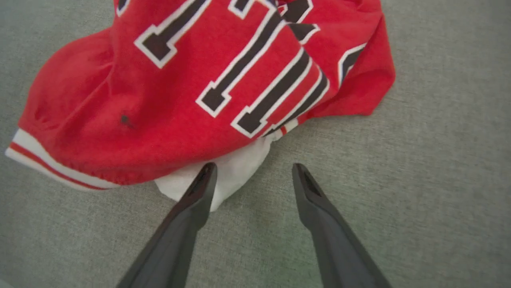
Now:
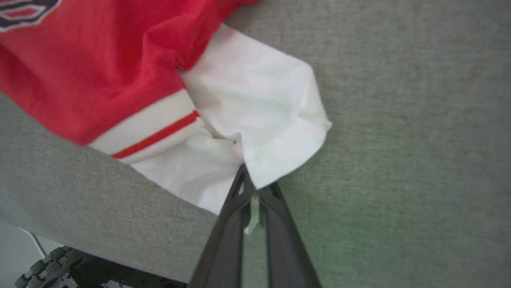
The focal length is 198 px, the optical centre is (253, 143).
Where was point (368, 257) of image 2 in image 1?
out of view
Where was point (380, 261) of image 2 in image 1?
out of view
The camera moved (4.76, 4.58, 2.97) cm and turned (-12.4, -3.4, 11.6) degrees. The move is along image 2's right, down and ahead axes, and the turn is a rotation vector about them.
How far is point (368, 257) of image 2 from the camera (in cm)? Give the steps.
Same point in image 1: out of view, so can't triangulate
Depth: about 10.2 cm
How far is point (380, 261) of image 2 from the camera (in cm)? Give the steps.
Same point in image 1: out of view, so can't triangulate
Depth: about 10.2 cm
